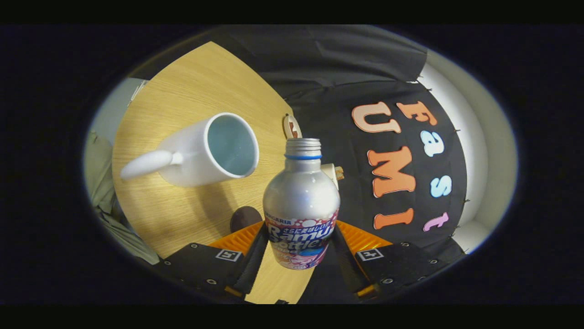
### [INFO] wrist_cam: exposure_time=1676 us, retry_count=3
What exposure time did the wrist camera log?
The logged exposure time is 1676 us.

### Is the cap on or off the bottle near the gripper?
The cap is off, leaving the threaded neck exposed.

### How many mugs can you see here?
There is one mug.

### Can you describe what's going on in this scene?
A silver bottle with a colorful label is between the orange and black fingers of a gripper, seen through a fisheye lens. A pale mug sits on a wooden table to the left. On the right, colorful letters spelling "Fast UMI" are on a black background.

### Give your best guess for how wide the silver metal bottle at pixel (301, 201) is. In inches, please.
~2.4 inches

